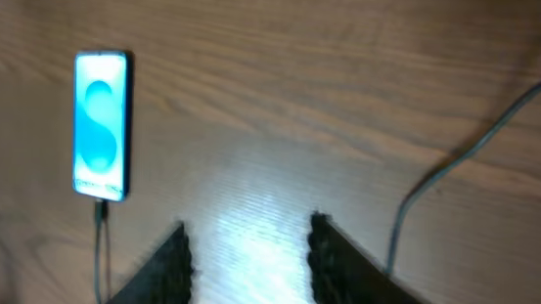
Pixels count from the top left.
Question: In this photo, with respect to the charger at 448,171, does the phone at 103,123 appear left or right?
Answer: Left

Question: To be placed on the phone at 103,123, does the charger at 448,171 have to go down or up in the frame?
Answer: Up

